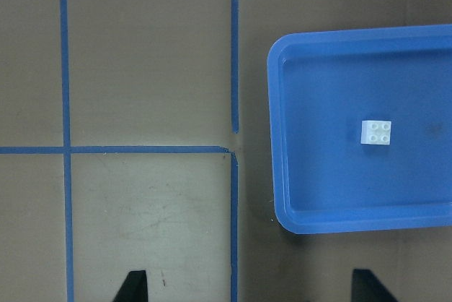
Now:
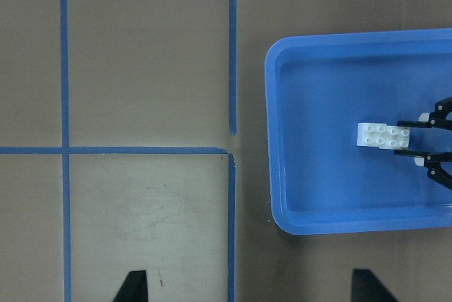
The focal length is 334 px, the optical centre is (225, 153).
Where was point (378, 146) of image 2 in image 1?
[382, 144]
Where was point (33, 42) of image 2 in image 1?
[33, 41]
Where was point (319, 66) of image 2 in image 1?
[322, 63]
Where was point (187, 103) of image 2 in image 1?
[189, 102]
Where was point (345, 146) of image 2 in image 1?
[349, 144]
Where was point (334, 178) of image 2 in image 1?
[338, 176]
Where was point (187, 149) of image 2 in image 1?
[189, 148]
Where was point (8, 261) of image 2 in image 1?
[10, 261]
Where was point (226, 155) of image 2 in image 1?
[229, 154]
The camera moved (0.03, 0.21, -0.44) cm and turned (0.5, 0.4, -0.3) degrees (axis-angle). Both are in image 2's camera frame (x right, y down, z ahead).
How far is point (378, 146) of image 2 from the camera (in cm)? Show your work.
Match in image 1: (382, 144)
Lens distortion: small
Corrected for the turn = (382, 144) rotated by (-0.5, -0.4, 0.3) degrees = (379, 148)
Shift in y = 148 - 146 = 2 px, too small to triangulate
Depth ~ 45.8 cm
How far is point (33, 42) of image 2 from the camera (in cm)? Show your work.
Match in image 1: (33, 41)
Lens distortion: small
Corrected for the turn = (33, 41) rotated by (-0.5, -0.4, 0.3) degrees = (31, 43)
Shift in x = 31 - 33 = -2 px, too small to triangulate
Depth ~ 47.8 cm
